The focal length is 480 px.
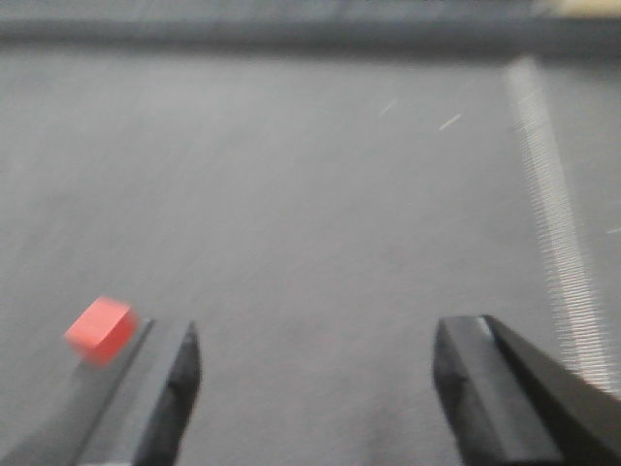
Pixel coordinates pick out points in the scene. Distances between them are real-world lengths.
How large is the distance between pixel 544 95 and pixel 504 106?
2.63 inches

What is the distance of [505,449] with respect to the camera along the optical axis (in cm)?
7.5

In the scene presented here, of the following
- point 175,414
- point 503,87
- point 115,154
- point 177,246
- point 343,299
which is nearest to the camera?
point 175,414

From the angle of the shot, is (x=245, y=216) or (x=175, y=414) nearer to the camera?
(x=175, y=414)

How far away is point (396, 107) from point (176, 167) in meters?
0.315

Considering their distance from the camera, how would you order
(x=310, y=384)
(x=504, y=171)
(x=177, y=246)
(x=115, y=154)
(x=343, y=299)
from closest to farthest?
(x=310, y=384)
(x=343, y=299)
(x=177, y=246)
(x=504, y=171)
(x=115, y=154)

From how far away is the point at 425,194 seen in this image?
1.764 ft

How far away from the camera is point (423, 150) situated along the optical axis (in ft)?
1.967

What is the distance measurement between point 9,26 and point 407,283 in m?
0.988

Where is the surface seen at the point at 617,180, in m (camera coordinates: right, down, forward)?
(0.342, -0.040, 0.536)

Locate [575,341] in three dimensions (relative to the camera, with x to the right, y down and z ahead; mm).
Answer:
(216, 102, 393)

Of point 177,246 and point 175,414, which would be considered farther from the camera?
point 177,246

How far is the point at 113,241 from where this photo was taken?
511mm

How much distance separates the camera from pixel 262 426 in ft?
1.169

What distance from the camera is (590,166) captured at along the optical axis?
0.557 meters

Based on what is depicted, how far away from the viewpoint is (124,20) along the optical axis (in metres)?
0.903

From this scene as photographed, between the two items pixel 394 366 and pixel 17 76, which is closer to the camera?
pixel 394 366

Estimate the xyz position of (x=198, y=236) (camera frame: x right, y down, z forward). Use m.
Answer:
(-0.118, 0.021, 0.509)

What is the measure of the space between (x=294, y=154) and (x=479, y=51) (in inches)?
15.67

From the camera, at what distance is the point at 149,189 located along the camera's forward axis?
573 millimetres

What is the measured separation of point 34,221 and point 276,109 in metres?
0.343

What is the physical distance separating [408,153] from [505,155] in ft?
0.373

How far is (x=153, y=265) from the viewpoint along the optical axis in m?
0.482
